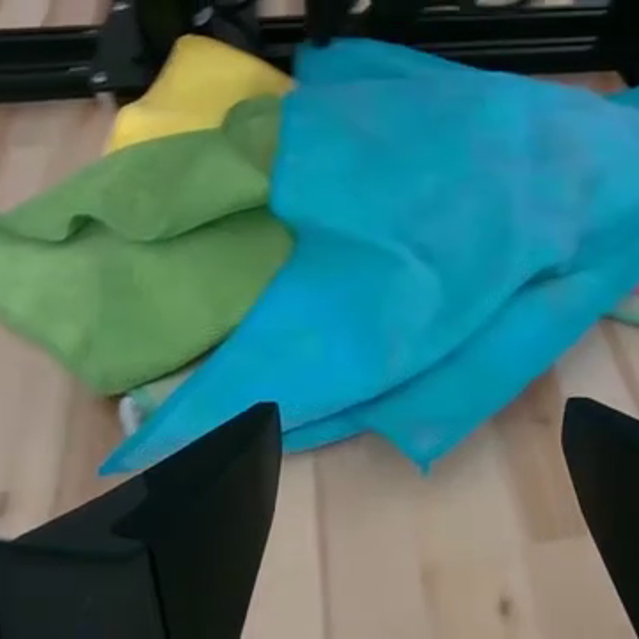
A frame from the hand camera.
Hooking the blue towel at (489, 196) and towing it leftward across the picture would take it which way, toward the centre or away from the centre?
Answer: Toward the centre.
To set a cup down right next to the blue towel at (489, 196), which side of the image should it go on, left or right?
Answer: Right.
